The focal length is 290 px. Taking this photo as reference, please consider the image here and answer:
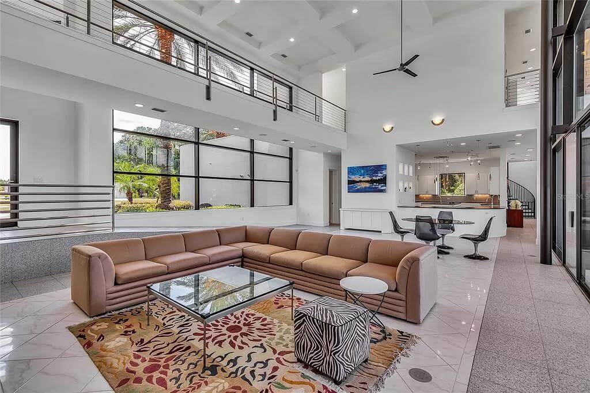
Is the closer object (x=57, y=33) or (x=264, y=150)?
(x=57, y=33)

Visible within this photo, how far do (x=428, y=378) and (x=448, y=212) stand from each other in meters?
5.82

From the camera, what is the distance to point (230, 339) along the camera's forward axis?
2.67m

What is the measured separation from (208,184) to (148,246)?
4706 millimetres

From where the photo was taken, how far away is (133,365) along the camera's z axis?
2271mm

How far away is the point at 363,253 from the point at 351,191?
6.42 m

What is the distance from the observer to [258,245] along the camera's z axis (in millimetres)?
4945

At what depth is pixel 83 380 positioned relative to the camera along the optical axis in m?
2.10

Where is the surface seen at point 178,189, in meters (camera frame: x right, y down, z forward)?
(-3.21, -0.18, 7.90)

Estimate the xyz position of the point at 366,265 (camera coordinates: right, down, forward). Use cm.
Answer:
(90, 86, 361)

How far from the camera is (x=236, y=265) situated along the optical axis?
4703mm

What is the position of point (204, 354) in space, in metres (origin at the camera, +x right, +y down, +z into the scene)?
(-0.71, 1.24, 2.26)

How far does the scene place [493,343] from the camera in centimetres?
260

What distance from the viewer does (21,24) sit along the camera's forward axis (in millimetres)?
3480

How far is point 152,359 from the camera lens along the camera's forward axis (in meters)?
2.34

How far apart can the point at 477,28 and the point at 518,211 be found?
267 inches

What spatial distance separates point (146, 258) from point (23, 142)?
4611 mm

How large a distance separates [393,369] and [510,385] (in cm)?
78

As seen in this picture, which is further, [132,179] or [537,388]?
[132,179]

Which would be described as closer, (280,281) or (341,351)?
(341,351)

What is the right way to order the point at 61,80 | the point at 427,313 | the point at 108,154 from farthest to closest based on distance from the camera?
the point at 108,154 > the point at 61,80 > the point at 427,313

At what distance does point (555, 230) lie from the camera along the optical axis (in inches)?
229

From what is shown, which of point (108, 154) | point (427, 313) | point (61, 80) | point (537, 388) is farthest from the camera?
point (108, 154)
